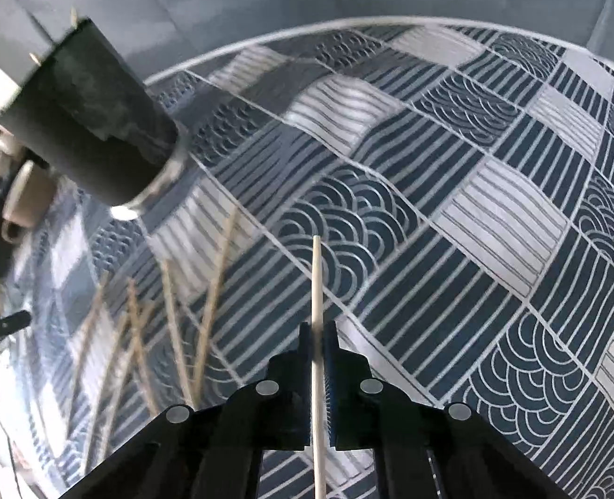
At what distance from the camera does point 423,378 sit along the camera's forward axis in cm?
12.9

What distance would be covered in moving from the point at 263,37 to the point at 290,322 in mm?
338

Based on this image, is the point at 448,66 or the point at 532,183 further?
the point at 448,66

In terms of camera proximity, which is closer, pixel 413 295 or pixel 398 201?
pixel 413 295

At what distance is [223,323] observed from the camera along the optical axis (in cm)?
16.9

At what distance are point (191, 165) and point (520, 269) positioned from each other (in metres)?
0.258

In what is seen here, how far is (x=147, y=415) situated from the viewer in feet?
0.521

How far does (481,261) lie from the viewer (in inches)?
5.61

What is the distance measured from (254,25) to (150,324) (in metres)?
0.343

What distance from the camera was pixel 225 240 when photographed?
0.190 metres

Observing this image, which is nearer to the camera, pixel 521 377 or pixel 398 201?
pixel 521 377

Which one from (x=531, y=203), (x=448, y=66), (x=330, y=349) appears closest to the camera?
(x=330, y=349)

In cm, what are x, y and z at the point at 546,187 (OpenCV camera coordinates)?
(16.4, -4.5, 14.4)

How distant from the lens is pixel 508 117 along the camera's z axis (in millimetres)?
170

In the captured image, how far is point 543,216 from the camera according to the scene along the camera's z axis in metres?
0.139

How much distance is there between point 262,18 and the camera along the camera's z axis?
260mm

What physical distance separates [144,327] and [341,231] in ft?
0.517

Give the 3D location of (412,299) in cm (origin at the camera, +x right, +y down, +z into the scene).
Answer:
(5.7, 2.6, 14.6)

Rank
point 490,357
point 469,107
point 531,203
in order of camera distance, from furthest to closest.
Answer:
point 469,107
point 531,203
point 490,357

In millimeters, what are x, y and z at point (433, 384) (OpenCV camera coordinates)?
(65, 69, 127)

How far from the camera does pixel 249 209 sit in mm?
195

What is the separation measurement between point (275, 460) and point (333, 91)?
0.271 metres

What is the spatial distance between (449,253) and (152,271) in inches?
8.16
